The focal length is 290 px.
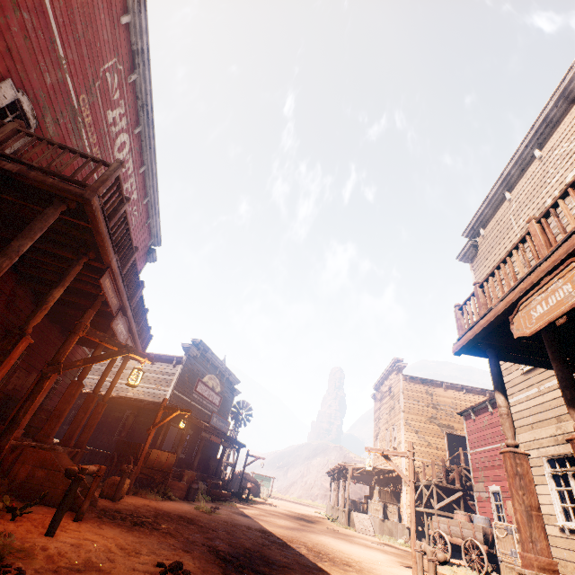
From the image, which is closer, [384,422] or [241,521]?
[241,521]

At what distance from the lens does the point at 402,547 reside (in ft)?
50.0

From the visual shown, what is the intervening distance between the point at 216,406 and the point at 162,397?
716cm

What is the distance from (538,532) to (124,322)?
10.4 m

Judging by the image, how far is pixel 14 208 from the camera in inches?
234

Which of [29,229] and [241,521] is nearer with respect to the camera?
[29,229]

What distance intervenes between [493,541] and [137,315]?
1642 cm

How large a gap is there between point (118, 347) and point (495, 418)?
17.4 meters

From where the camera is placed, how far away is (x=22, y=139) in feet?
23.0

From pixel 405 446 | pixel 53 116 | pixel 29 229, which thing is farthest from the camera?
pixel 405 446

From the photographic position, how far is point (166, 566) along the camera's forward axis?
4.19 meters

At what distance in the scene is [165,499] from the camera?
37.7 ft

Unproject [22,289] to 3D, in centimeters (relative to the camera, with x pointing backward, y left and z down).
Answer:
(-885, 817, 7)

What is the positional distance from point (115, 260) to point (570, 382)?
8.90m

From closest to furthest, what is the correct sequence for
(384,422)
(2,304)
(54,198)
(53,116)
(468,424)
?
1. (54,198)
2. (53,116)
3. (2,304)
4. (468,424)
5. (384,422)

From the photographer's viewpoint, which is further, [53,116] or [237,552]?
[53,116]

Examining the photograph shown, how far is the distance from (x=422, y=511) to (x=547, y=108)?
75.9ft

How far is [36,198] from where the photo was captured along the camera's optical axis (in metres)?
5.54

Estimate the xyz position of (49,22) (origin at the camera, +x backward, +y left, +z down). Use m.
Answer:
(-6.71, 5.54, -6.19)

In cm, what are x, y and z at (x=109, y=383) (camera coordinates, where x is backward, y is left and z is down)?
(-1988, 1233, 661)

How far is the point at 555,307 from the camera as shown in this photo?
4.07 meters

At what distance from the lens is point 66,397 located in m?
8.30

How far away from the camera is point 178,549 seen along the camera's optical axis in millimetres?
5281
